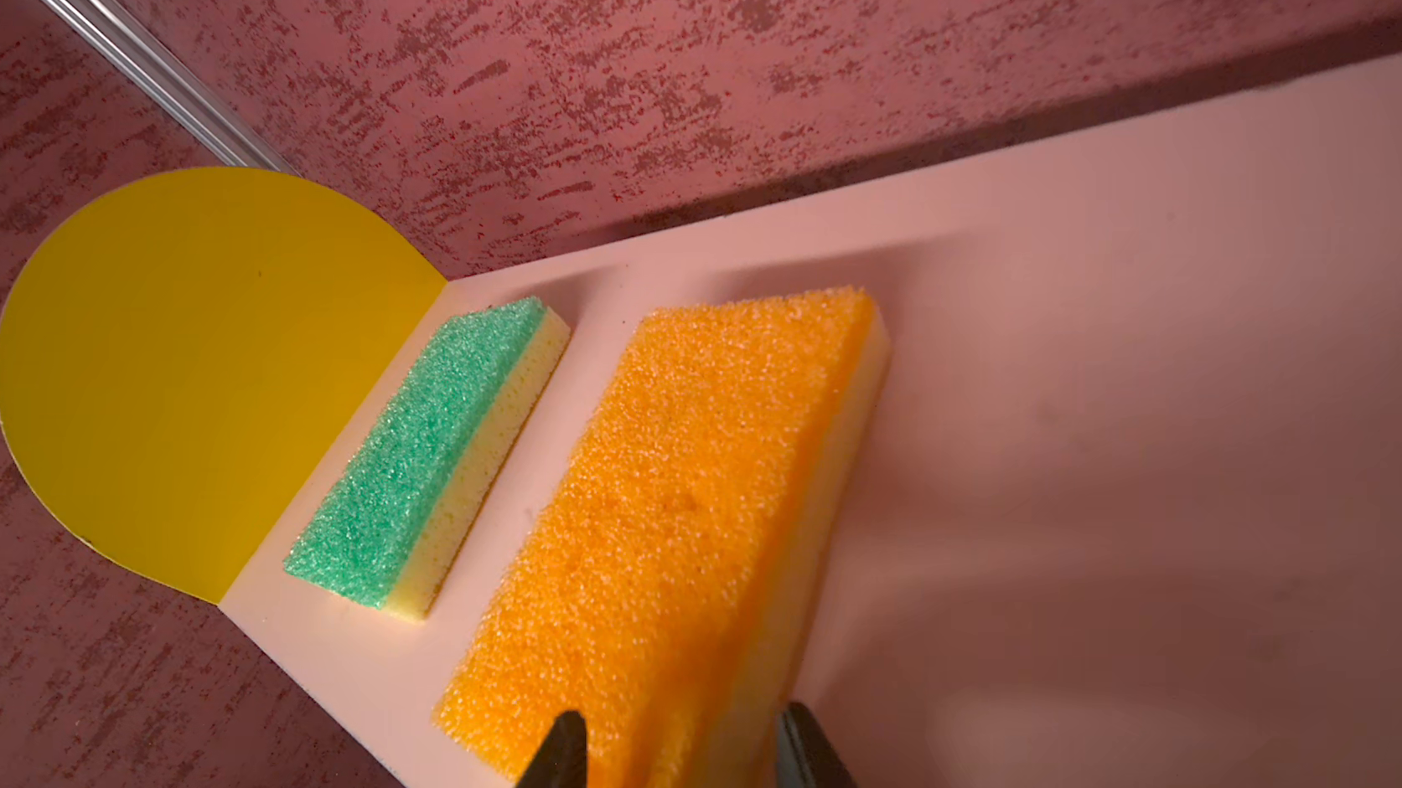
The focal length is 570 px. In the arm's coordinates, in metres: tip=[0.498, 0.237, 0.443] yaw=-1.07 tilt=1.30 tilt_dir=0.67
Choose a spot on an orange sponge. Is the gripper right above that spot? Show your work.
Orange sponge: pixel (663, 498)
Spot straight below the gripper: (668, 744)
Error right in the picture ~ 0.001 m
Error up in the picture ~ 0.047 m
Picture right, in the arm's axes = (cos(yaw), sin(yaw)) = (cos(-1.07), sin(-1.07)) = (0.480, -0.877)
Picture up, in the arm's axes = (-sin(yaw), cos(yaw)) = (0.877, 0.480)
Move = error right * picture right + error up * picture up = 0.001 * (0.480, -0.877) + 0.047 * (0.877, 0.480) = (0.042, 0.022) m
Target = tip + move = (0.498, 0.237) + (0.042, 0.022) = (0.540, 0.259) m
Length of the move = sqrt(0.042**2 + 0.022**2) = 0.047 m
Lined up (within 0.02 m)? 0.047 >= 0.02, so no
